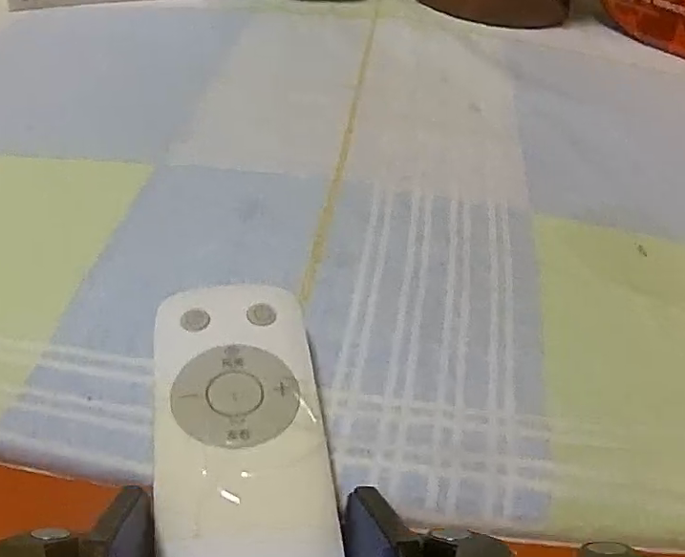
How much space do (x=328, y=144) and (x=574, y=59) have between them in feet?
0.589

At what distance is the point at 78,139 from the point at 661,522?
259 mm

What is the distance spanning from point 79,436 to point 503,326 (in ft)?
0.421

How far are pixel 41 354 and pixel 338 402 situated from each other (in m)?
0.087

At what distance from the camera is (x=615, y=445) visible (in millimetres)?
185

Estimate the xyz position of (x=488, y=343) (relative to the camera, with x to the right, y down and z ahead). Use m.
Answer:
(0.044, 0.019, 0.211)

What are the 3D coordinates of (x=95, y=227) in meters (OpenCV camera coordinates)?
(-0.086, -0.019, 0.241)

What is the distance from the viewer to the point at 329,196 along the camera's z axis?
0.859 ft

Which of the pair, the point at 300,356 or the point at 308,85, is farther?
the point at 308,85

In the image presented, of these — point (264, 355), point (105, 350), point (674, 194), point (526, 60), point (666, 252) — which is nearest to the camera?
point (264, 355)

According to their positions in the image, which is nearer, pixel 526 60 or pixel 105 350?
pixel 105 350

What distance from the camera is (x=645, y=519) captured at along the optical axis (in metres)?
0.168

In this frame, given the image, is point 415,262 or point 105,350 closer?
point 105,350

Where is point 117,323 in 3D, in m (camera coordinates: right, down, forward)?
(-0.067, 0.013, 0.207)

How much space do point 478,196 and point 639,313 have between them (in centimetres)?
7.7

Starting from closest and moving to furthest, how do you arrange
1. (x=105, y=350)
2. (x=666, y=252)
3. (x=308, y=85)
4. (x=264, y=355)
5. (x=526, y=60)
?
(x=264, y=355) → (x=105, y=350) → (x=666, y=252) → (x=308, y=85) → (x=526, y=60)

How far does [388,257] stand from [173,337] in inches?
3.44

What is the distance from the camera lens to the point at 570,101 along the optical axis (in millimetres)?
339

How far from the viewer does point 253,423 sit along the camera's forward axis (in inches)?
5.85

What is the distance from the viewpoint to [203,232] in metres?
0.242

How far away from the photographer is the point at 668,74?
1.256 ft

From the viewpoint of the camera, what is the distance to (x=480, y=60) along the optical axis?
36.4 centimetres

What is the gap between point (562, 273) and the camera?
0.238 metres
